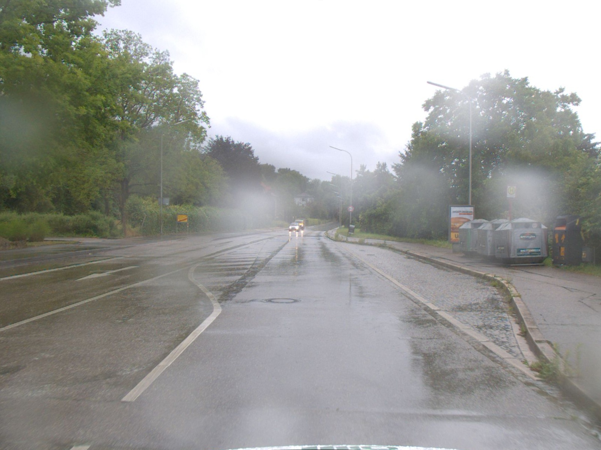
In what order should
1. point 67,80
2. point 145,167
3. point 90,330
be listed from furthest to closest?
point 145,167, point 67,80, point 90,330

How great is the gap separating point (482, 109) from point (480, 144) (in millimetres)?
5149

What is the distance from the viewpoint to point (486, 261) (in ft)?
78.5

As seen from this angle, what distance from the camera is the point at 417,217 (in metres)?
49.7

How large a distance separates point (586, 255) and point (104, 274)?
14547mm

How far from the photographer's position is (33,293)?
1241 centimetres

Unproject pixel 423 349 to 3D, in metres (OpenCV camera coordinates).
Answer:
(1.57, 1.51, 7.68)

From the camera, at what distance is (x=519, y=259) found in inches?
846

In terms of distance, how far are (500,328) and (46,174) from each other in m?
25.7

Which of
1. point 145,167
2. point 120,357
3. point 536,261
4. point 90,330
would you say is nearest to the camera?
point 120,357

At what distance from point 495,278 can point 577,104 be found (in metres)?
31.7

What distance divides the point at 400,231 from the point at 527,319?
1953 inches

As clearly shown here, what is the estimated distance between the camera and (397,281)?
641 inches

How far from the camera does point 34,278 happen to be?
15.7 m

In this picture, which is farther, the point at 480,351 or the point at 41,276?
the point at 41,276

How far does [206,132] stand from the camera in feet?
241

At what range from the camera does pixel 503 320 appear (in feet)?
32.6

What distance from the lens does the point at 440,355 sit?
7.22 metres

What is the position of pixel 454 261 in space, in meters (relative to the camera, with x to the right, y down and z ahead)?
(6.21, 1.38, 24.28)

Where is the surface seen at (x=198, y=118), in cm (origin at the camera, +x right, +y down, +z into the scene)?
(-1267, -1262, 7557)

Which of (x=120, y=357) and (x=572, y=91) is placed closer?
(x=120, y=357)

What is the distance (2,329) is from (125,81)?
19820mm

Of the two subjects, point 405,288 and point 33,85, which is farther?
point 33,85
